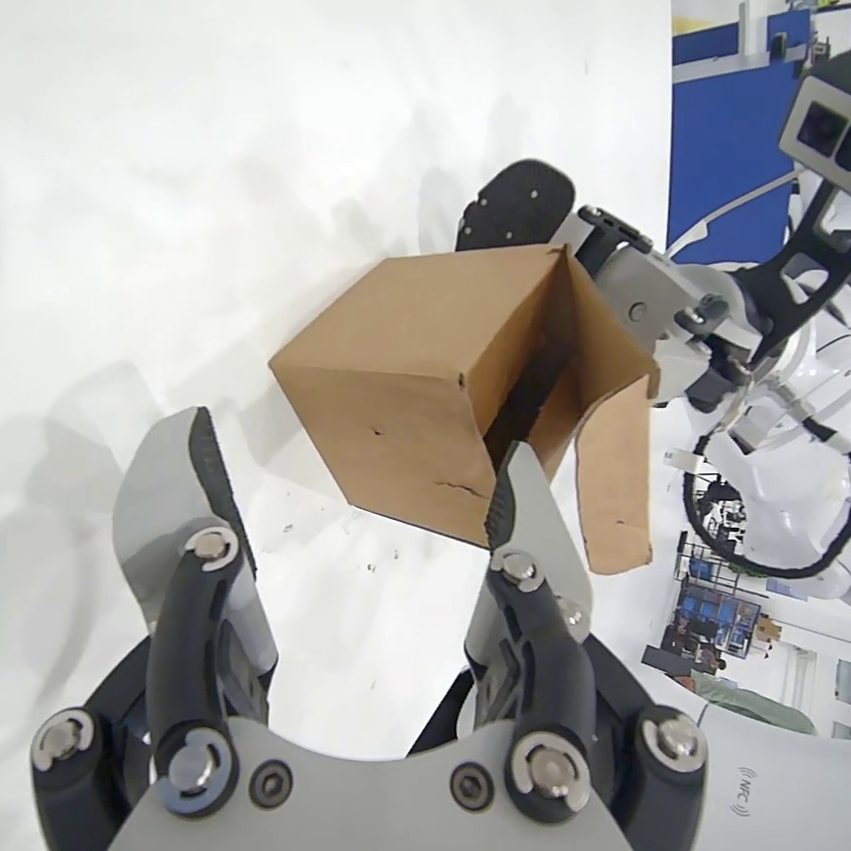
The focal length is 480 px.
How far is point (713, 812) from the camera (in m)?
0.339
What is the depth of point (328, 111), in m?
0.172
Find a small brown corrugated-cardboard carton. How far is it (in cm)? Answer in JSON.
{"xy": [432, 366], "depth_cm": 13.4}
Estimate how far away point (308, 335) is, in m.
0.175
